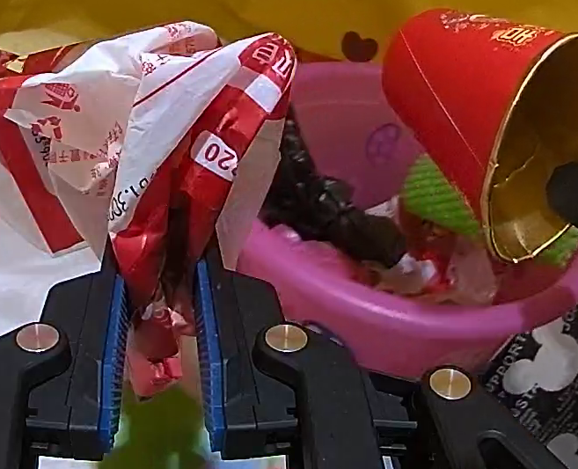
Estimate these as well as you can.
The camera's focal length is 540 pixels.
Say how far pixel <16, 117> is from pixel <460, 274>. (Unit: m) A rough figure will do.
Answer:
0.26
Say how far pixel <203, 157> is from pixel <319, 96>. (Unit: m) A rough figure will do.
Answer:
0.28
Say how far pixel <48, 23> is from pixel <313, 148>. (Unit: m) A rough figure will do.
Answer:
0.36
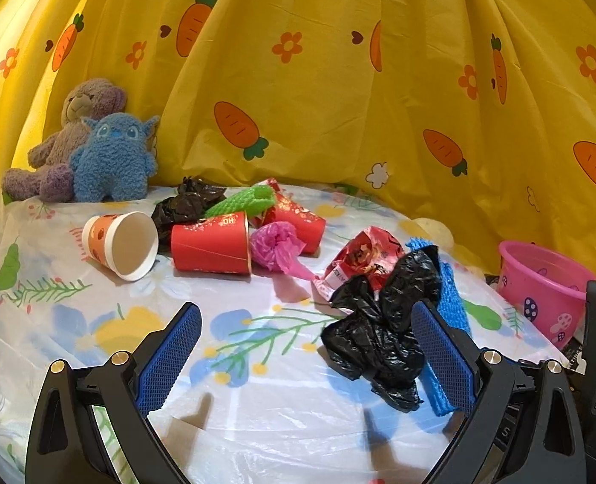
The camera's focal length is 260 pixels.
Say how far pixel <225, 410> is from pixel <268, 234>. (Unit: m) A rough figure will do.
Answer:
0.19
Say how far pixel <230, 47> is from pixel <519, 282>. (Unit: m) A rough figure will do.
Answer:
0.72
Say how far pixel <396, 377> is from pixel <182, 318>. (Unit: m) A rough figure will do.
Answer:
0.15
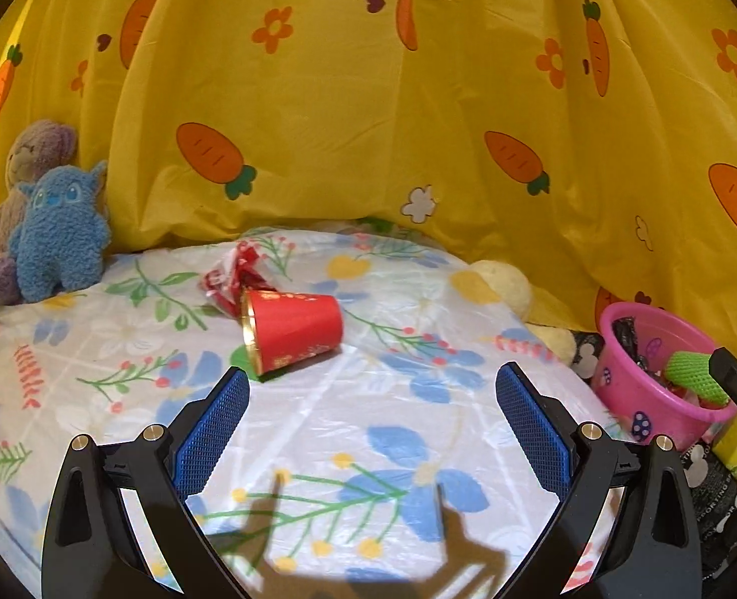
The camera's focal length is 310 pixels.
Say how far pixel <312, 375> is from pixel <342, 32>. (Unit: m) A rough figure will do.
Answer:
0.42
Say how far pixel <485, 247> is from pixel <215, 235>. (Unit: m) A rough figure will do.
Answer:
0.53
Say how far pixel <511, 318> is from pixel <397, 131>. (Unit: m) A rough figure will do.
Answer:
0.30
